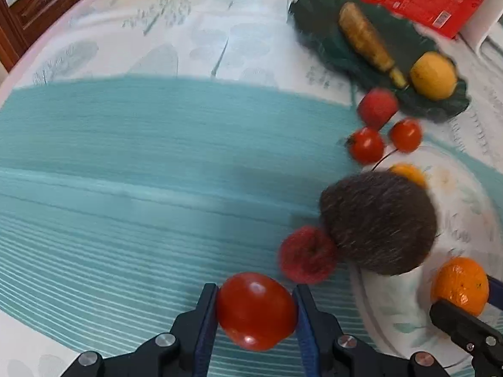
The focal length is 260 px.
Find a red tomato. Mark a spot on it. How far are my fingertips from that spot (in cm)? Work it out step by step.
Where the fingertips would meet: pixel (251, 294), depth ~ 13.1 cm
Red tomato: pixel (253, 316), depth ~ 9.8 cm
Forward = object depth - fingertip depth = 9.8 - 13.1 = -3.3 cm
Right of the fingertips ~ 0.1 cm
Down from the fingertips ~ 0.0 cm
Straight-line distance = sqrt(forward**2 + right**2 + down**2) = sqrt((-3.3)**2 + 0.1**2 + 0.0**2) = 3.3 cm
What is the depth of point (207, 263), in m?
0.15
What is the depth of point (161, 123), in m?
0.18
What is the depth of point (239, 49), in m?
0.21
